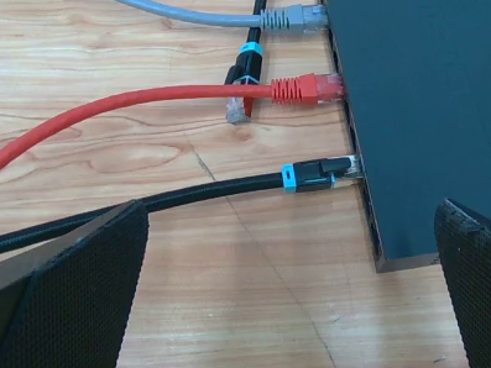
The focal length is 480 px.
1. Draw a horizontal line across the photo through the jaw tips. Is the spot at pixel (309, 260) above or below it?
below
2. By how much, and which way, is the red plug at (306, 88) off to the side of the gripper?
right by 0.7 centimeters
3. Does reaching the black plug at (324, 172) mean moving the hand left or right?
right
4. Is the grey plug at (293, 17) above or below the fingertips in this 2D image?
above
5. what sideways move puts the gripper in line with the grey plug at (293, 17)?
right by 0.1 centimeters
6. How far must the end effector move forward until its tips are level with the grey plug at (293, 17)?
13.0 centimeters
